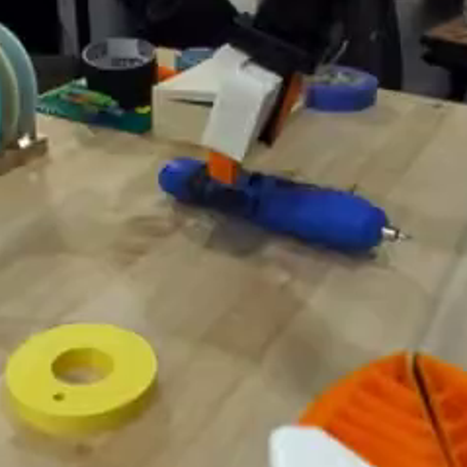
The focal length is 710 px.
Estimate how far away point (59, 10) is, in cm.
222.3
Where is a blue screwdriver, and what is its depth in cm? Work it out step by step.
Pixel: (325, 215)
Opposite edges: (159, 175), (407, 237)
Size in pixels = √((407 - 159)² + (237 - 175)²) = 256 px
Physical size ≈ 22.4 cm
Depth = focal length × physical size / size in pixels = 710 × 22.4 / 256 = 62.1 cm
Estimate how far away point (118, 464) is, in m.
0.384
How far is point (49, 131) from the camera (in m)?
0.774
